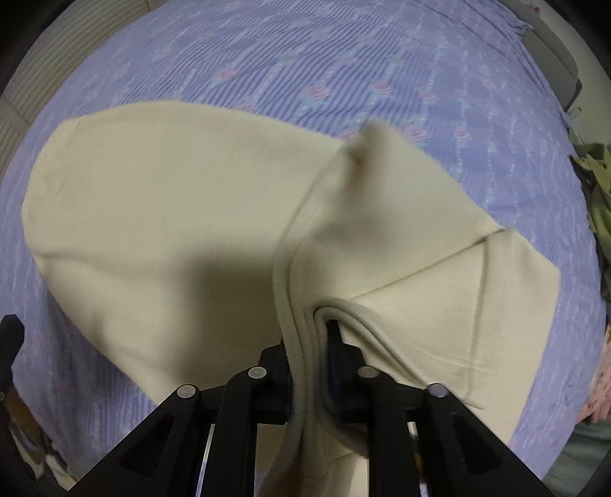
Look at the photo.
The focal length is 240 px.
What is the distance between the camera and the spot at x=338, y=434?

Around 7.2 centimetres

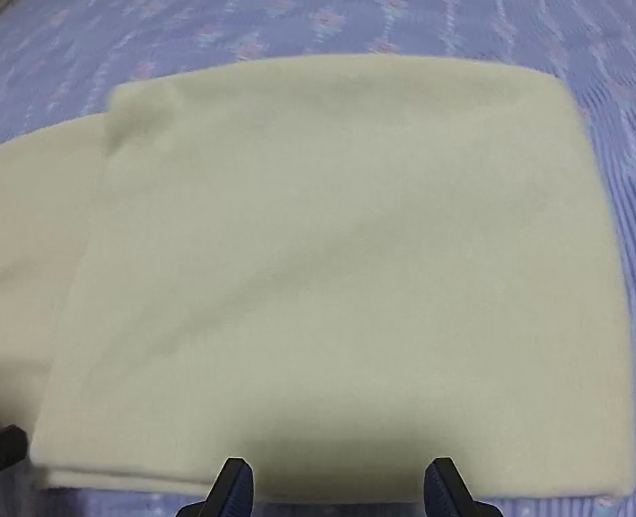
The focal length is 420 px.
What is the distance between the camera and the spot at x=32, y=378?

Around 19.9 centimetres

